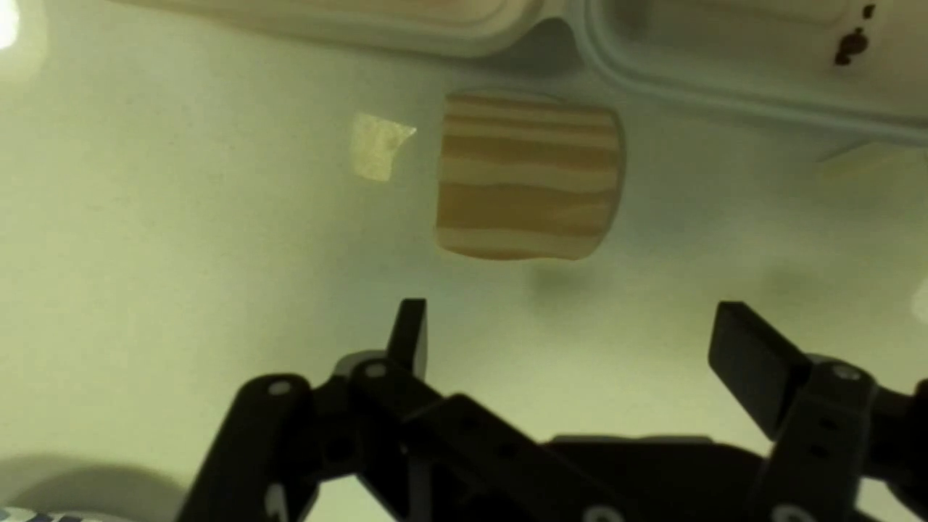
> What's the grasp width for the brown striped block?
7.0cm.
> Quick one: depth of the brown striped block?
20.2cm.
